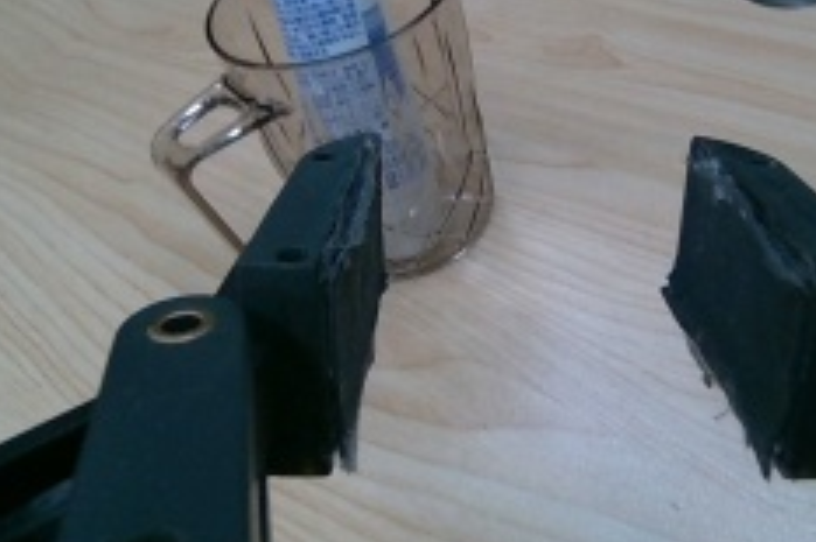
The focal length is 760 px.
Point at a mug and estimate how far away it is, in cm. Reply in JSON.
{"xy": [393, 89], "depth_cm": 21.9}
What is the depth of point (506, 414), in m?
0.230
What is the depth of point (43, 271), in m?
0.313
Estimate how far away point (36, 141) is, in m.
0.381
